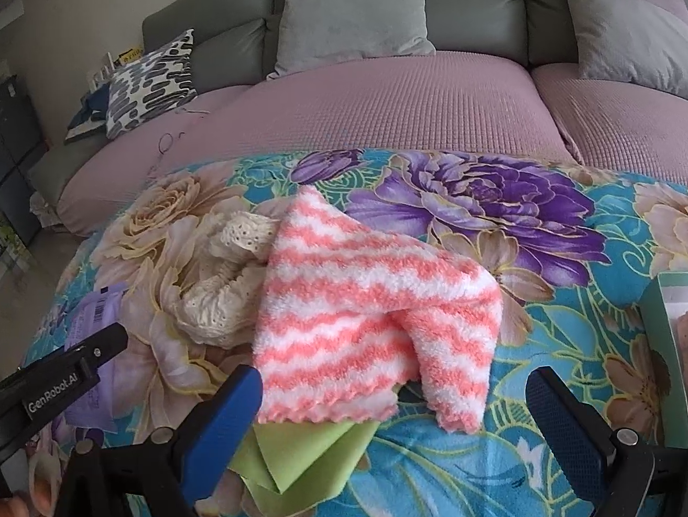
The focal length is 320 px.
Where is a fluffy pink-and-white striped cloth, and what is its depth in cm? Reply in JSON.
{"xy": [363, 311], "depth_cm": 14.8}
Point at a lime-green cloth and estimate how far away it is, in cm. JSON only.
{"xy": [291, 465], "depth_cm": 12.0}
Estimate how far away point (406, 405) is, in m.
0.153
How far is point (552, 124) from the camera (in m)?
0.386
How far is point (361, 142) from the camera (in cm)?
35.0
